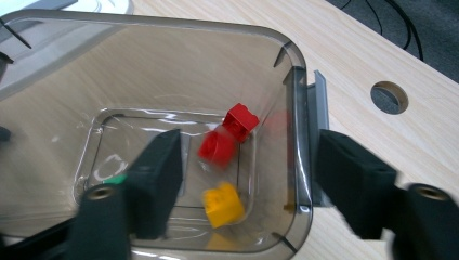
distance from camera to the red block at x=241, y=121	25.4 centimeters
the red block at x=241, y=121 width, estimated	3.2 centimeters
